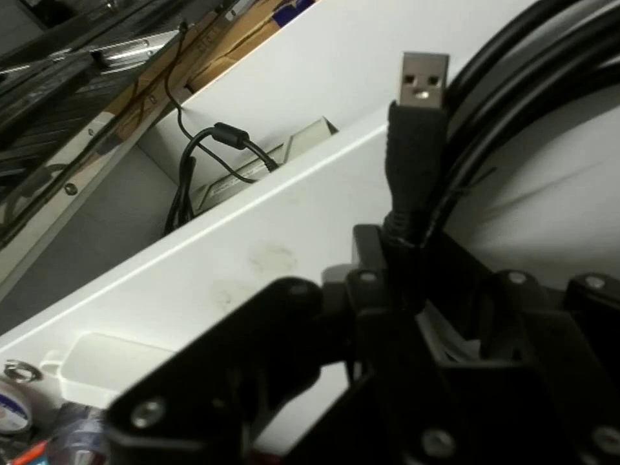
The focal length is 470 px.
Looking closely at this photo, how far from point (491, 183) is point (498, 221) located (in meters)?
0.02

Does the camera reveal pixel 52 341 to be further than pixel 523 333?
Yes

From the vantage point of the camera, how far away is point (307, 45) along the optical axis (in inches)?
17.03

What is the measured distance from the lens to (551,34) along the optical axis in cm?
12.9

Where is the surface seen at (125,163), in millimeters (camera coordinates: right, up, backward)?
(-193, 73, -501)

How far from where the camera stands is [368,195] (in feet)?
0.51

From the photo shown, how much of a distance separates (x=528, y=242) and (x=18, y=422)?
0.27 meters

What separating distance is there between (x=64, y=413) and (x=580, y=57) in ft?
0.89

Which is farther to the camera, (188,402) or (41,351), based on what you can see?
(41,351)

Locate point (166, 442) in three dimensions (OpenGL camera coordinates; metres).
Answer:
(-0.023, -0.034, -0.077)

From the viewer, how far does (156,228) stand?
50.9 centimetres

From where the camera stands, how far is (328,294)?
0.412 feet

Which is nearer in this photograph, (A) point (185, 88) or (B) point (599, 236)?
(B) point (599, 236)

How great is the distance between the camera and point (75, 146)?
0.41m

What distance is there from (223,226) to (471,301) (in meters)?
0.09

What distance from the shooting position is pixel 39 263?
0.37 metres

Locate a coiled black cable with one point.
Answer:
[416,144]

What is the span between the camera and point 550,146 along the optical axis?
144 mm
